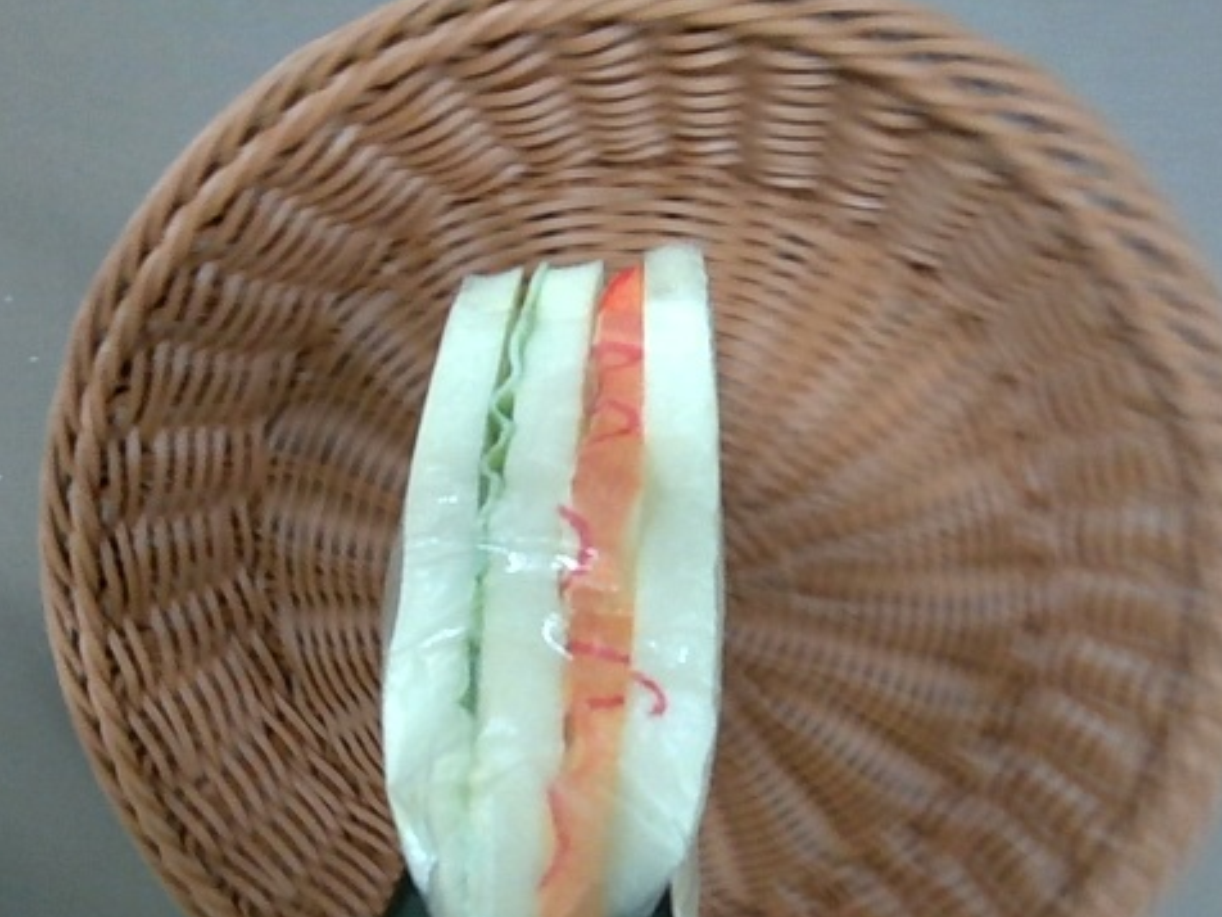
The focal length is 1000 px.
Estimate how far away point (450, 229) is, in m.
0.254
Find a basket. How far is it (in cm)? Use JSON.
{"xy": [1025, 548], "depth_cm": 26.4}
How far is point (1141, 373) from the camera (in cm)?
21.7
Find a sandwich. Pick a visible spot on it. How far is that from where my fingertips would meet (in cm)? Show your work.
Where the fingertips would meet: pixel (546, 879), depth ≈ 16.3 cm
Sandwich: pixel (553, 705), depth ≈ 13.5 cm
Forward = object depth − fingertip depth = 13.5 − 16.3 = -2.8 cm
Right of the fingertips ≈ 0.3 cm
Down from the fingertips ≈ -3.3 cm
Straight-line distance = √(forward² + right² + down²) = √((-2.8)² + 0.3² + (-3.3)²) = 4.3 cm
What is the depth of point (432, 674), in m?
0.137
